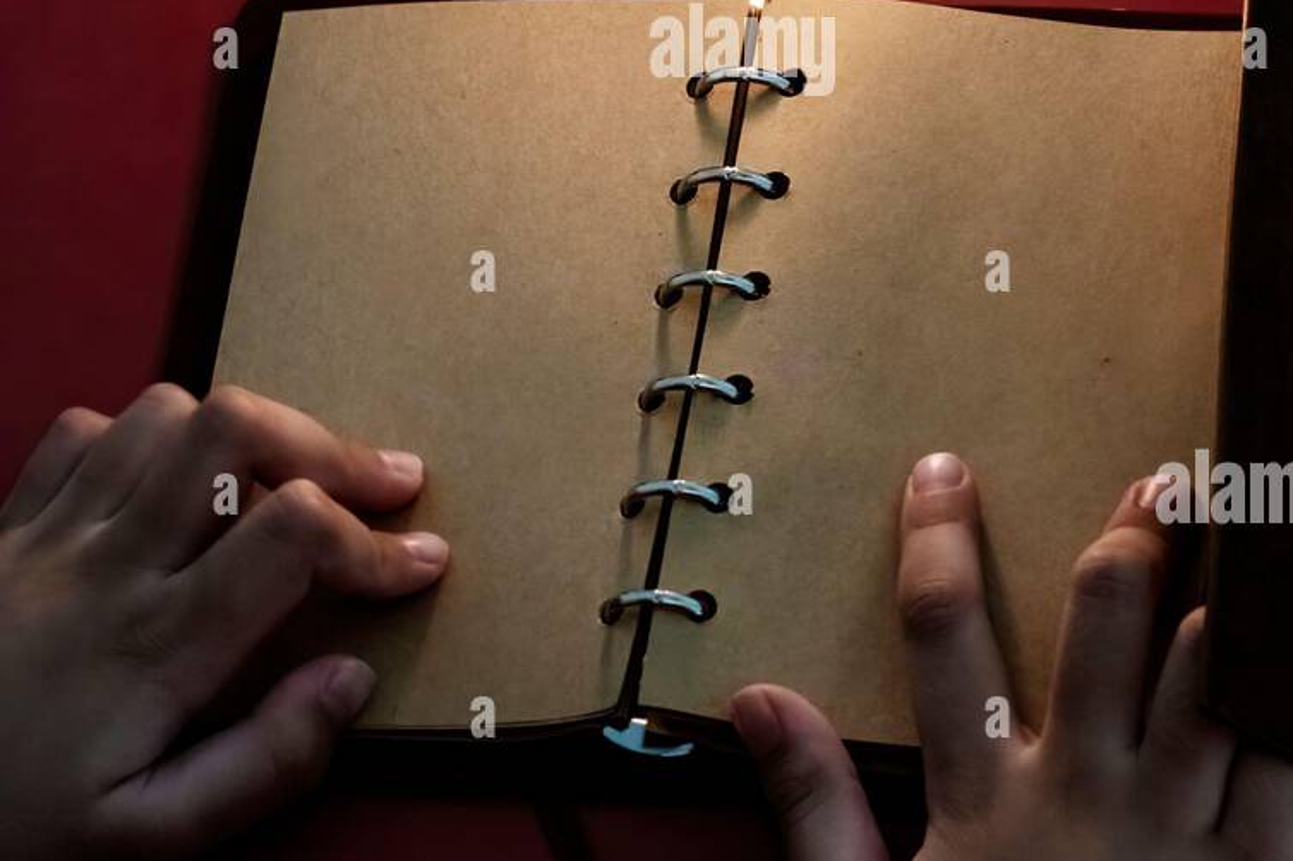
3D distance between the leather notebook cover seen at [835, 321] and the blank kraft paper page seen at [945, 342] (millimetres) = 24
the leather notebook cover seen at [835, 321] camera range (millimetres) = 726
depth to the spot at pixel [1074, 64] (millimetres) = 738
